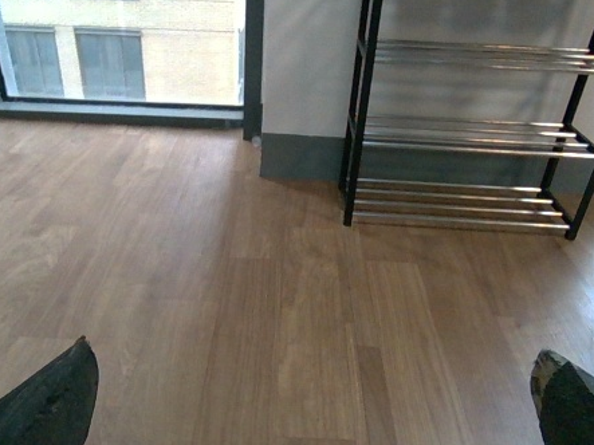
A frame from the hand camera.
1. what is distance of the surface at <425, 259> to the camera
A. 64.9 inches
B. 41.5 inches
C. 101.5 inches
B. 41.5 inches
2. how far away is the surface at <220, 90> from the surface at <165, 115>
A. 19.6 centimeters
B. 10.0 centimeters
A. 19.6 centimeters
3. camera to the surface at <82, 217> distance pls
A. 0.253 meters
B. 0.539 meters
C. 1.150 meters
C. 1.150 meters
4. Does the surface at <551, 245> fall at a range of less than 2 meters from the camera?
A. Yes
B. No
A. Yes
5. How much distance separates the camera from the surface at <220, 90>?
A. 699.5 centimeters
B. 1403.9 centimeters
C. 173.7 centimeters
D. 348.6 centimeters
C. 173.7 centimeters
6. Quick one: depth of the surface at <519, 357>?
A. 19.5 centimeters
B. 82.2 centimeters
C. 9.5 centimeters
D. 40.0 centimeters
B. 82.2 centimeters
